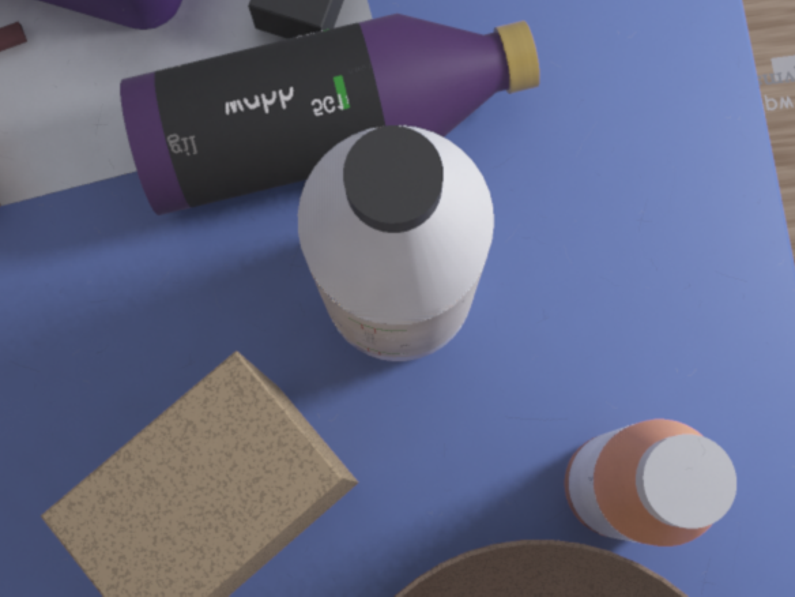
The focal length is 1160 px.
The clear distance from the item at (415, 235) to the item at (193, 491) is 0.037 metres.
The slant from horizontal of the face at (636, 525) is 71°.
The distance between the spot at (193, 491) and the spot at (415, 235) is 0.113 metres.
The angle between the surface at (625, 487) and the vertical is 19°.
